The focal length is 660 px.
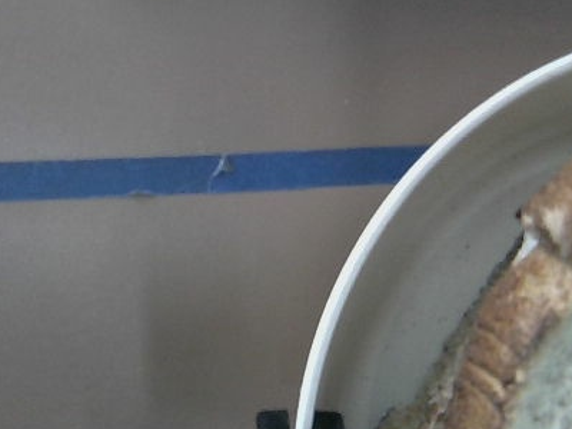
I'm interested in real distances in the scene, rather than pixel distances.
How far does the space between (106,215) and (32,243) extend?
20 mm

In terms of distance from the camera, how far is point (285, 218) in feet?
0.57

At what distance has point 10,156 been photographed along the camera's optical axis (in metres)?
0.16

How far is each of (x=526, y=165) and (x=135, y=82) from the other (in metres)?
0.10

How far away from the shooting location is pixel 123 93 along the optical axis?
164 millimetres

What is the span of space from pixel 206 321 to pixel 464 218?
7.3 centimetres

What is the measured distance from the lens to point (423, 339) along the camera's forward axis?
177 mm

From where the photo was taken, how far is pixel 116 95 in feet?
0.54

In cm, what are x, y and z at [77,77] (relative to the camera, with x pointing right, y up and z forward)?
(-5.2, 3.4, 16.2)

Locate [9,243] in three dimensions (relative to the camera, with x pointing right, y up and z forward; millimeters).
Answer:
(-70, -7, 165)

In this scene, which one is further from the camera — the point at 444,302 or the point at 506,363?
the point at 444,302

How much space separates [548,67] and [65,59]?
121 mm

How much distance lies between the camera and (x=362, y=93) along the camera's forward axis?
17.4 centimetres

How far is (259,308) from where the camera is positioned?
17.7 cm

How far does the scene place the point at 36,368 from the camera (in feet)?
0.56

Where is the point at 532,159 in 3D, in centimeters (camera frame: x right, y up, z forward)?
(6.5, 1.5, 18.0)

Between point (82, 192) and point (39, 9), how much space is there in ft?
0.15

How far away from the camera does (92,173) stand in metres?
0.17

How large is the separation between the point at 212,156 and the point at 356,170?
38 mm
